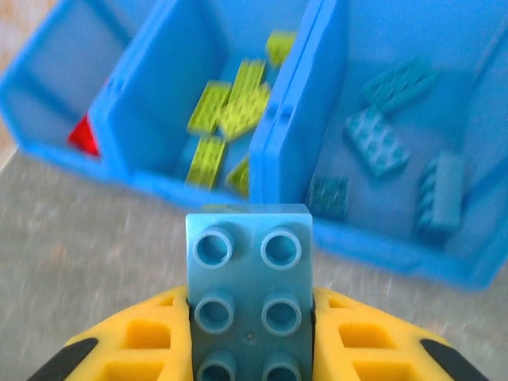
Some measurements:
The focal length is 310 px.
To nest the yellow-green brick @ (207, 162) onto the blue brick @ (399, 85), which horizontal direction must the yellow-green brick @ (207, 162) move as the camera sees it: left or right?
right
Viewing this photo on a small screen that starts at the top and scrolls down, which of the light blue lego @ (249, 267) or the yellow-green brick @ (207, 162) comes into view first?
the yellow-green brick
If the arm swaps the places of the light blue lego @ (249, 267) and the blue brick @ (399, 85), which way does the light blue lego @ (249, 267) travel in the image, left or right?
right
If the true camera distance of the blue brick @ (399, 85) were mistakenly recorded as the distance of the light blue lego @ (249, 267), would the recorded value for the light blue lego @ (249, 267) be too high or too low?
too high
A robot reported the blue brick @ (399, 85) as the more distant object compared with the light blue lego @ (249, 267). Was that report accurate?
yes
